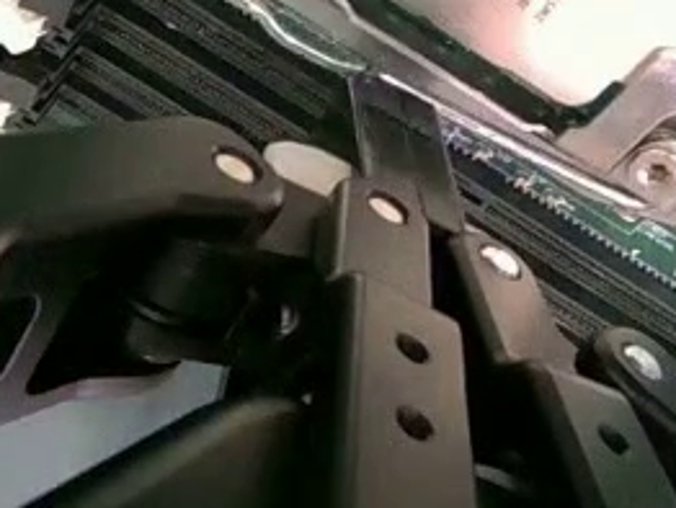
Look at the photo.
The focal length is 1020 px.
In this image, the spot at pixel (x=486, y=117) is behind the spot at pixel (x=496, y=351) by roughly 52 mm.
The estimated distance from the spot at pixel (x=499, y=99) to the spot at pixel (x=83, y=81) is 72 mm.
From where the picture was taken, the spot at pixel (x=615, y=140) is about 151 mm away.
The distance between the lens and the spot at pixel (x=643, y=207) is 163 mm.
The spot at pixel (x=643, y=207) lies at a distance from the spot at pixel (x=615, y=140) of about 17 mm.
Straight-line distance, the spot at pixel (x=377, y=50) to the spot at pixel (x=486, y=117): 20 mm.
